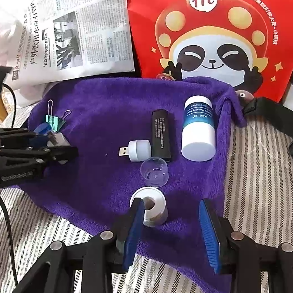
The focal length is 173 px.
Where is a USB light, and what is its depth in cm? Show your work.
Location: (138, 150)
Edges: (134, 140), (135, 161)
Size in pixels = √((135 − 134)² + (161 − 140)²) = 21 px
True size ≈ 2.3 cm
Distance = focal length × true size ÷ size in pixels = 173 × 2.3 ÷ 21 = 18.9 cm
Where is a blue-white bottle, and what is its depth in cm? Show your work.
Location: (199, 132)
Edges: (182, 128), (214, 128)
Size in pixels = 214 − 182 = 32 px
True size ≈ 3.4 cm
Distance = focal length × true size ÷ size in pixels = 173 × 3.4 ÷ 32 = 18.4 cm
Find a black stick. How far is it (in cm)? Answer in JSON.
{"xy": [161, 135], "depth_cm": 19.9}
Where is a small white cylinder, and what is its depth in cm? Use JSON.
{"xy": [150, 206], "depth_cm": 13.6}
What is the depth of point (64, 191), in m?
0.179
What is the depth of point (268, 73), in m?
0.183
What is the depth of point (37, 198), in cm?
14.4
